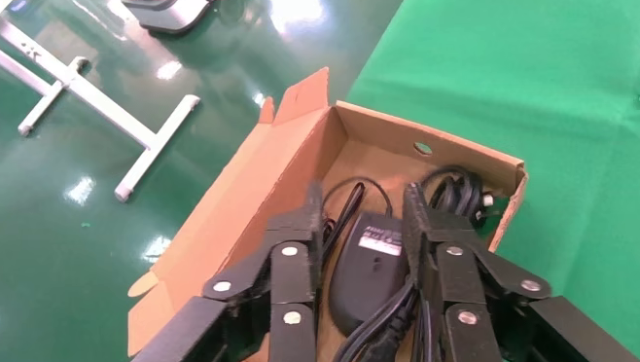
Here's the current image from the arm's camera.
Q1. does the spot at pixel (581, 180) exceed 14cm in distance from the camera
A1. yep

